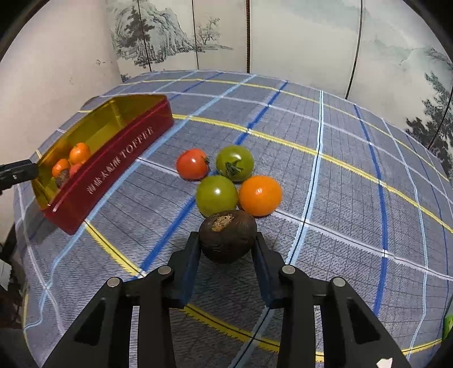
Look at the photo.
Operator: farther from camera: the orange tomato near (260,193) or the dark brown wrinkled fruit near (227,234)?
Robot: It would be the orange tomato.
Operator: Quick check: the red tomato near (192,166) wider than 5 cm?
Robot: Nope.
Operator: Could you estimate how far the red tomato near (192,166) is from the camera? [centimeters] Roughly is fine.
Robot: Looks like 17 cm.
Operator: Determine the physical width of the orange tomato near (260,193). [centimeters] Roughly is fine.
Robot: Best guess: 4 cm.
